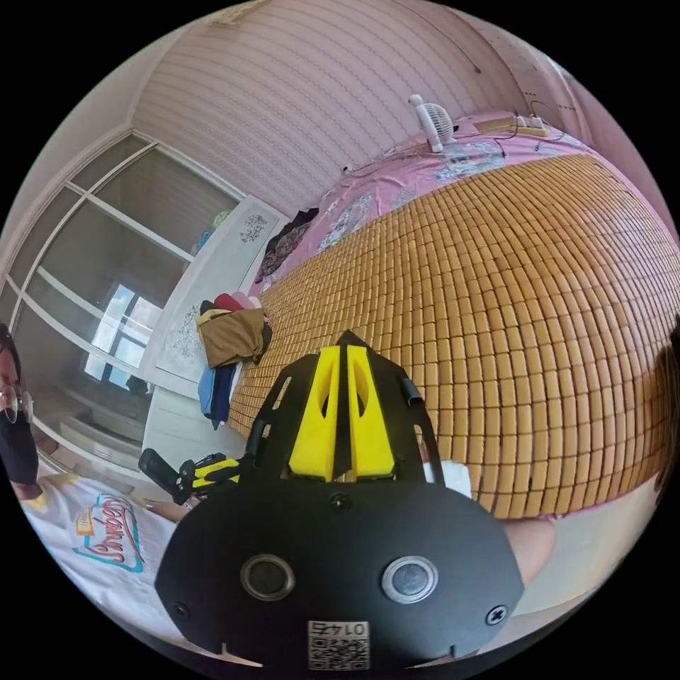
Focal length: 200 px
Report the depth value at point 443,373.
A: 29cm
B: 82cm
C: 49cm
D: 137cm
A
dist point 193,363 to point 440,332?
A: 285cm
B: 135cm
B
hey which is further back, point 193,363 or point 499,263
A: point 499,263
B: point 193,363
B
Hey, which is nearer the camera, point 470,415 or point 350,188?
A: point 470,415
B: point 350,188
A
What's the distance between point 470,415 and point 499,263?
A: 17cm
B: 28cm
B
How much distance separates the camera from point 197,433?
A: 60cm
B: 111cm
B
Compute the depth of point 440,332 in camera coordinates.
A: 155cm
B: 71cm
C: 338cm
D: 32cm
D
Length of the straight line joining point 443,373 and point 197,433?
A: 38cm
B: 76cm
C: 152cm
D: 304cm
C
